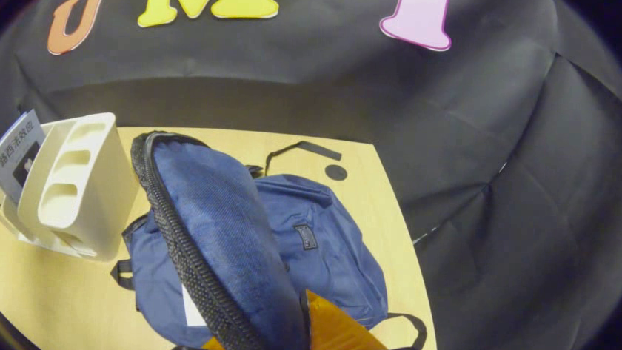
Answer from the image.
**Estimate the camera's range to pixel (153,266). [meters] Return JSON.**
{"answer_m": 0.299}

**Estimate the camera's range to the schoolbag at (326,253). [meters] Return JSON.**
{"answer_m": 0.380}

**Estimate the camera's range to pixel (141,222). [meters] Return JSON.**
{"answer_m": 0.352}

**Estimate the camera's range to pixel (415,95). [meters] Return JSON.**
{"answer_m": 0.577}

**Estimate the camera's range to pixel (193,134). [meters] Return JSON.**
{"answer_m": 0.648}

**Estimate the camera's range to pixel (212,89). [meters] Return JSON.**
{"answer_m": 0.561}

